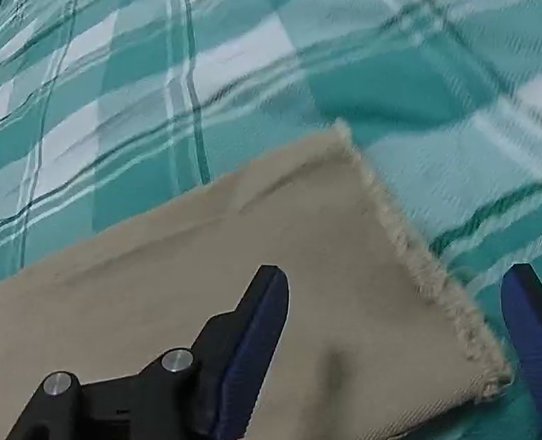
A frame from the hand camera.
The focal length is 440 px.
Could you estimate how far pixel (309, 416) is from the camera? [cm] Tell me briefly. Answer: It's about 15.0 cm away.
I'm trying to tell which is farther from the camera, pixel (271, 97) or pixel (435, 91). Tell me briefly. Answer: The farther one is pixel (271, 97).
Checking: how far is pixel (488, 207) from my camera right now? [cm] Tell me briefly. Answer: 17.4 cm from the camera.
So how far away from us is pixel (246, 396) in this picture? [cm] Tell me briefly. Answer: 9.2 cm.
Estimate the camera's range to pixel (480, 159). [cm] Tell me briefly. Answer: I'd estimate 19.1 cm.
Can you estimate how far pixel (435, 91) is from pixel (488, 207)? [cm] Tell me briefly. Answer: ~8.9 cm
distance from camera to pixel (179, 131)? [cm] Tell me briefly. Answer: Approximately 30.7 cm.
